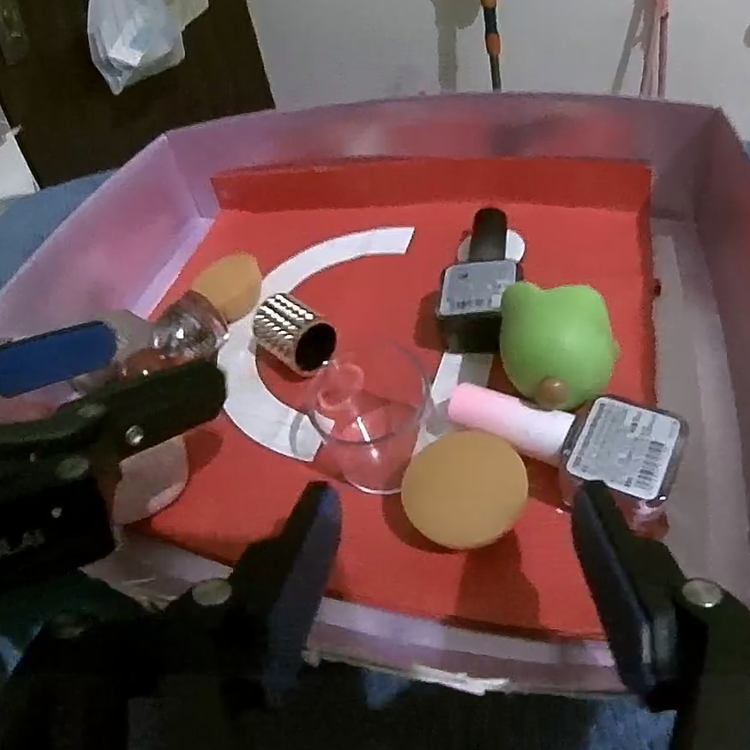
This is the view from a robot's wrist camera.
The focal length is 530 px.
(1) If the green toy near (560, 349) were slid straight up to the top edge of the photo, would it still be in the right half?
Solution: yes
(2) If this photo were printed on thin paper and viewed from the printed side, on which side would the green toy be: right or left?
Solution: right
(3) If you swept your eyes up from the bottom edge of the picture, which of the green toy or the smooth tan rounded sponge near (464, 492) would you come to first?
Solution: the smooth tan rounded sponge
